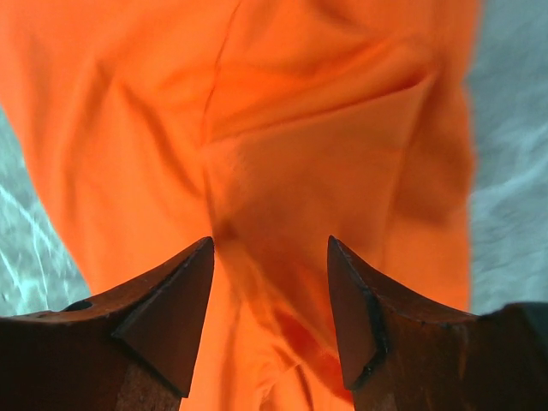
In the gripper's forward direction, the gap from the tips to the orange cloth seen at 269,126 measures 0.040 metres.
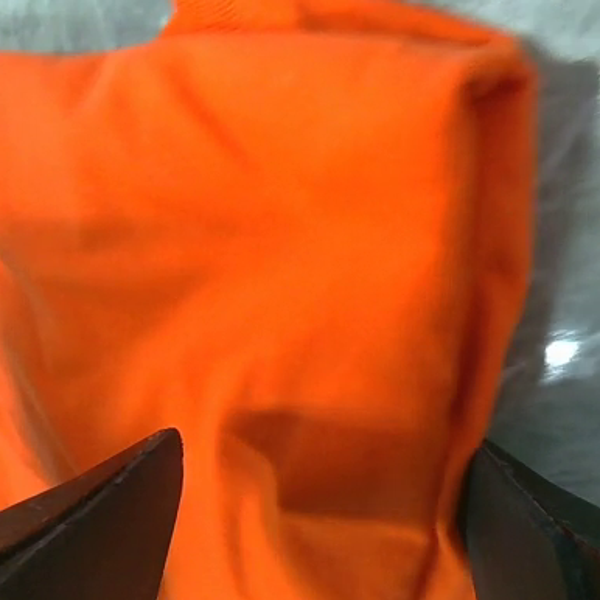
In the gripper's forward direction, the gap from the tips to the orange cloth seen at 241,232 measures 0.038 metres.
